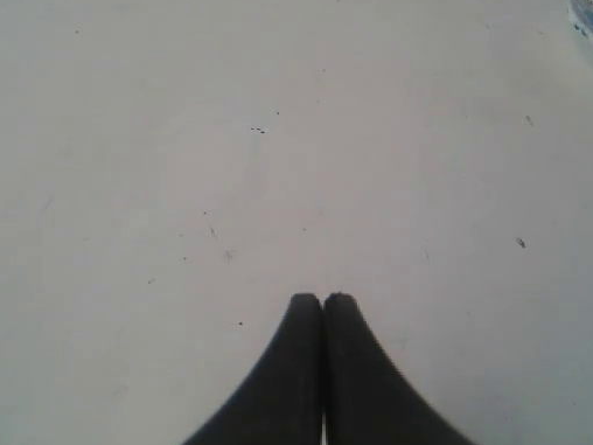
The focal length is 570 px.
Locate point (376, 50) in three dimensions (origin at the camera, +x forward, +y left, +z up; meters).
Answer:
(0.332, -0.047, 0.101)

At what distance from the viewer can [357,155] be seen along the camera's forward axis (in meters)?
0.291

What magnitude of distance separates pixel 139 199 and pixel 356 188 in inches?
4.26

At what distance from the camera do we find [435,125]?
296mm

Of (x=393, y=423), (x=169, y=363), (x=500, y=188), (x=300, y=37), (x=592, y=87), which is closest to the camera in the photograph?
(x=393, y=423)

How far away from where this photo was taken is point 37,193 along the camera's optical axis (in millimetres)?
298

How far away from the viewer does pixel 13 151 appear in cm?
31.5

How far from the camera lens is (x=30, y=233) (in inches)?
11.25

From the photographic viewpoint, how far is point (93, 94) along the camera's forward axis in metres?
0.335

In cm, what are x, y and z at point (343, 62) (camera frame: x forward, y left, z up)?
(32.9, -2.7, 9.3)

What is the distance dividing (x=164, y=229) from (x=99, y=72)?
4.95 inches

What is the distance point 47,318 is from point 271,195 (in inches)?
4.46

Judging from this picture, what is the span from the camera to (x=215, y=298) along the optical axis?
258mm

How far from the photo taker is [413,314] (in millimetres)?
246

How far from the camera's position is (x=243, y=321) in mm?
252

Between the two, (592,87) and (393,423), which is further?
(592,87)

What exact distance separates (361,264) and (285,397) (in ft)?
0.598

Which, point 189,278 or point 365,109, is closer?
point 189,278

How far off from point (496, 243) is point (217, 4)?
240 millimetres

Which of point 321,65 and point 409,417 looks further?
point 321,65

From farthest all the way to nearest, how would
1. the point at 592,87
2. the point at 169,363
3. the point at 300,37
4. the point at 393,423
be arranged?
the point at 300,37, the point at 592,87, the point at 169,363, the point at 393,423

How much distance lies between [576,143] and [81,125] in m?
0.261

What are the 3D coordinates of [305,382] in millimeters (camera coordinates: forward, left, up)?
(85, -1, -23)
